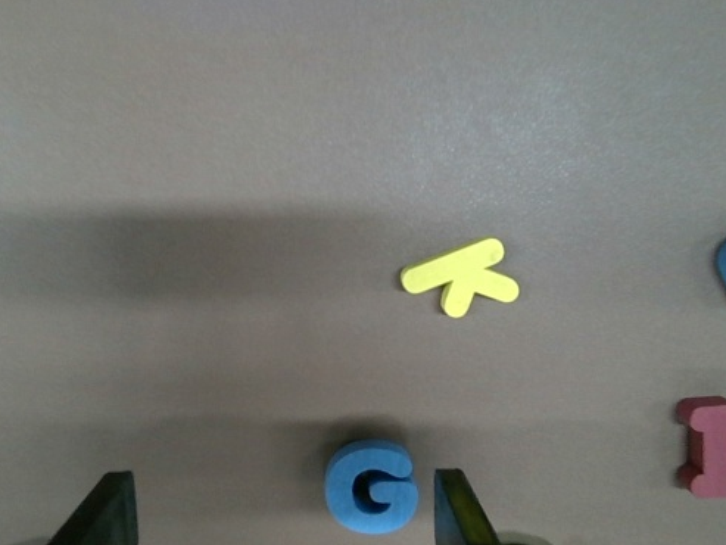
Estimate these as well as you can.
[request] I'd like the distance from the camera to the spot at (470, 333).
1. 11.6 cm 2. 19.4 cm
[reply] 2. 19.4 cm
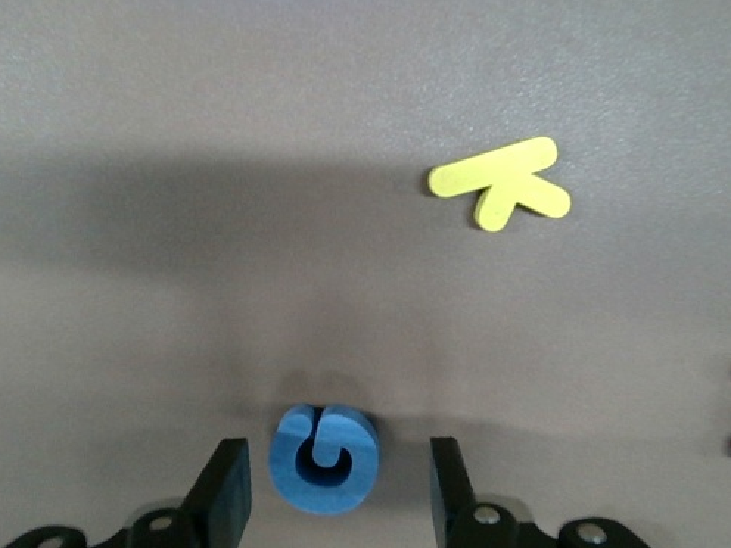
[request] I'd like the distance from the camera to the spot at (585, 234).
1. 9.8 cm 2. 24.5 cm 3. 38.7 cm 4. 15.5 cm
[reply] 4. 15.5 cm
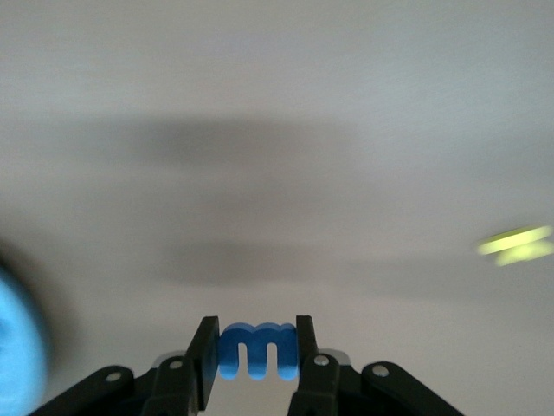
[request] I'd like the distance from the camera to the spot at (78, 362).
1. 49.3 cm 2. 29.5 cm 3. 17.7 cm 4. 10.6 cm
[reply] 2. 29.5 cm
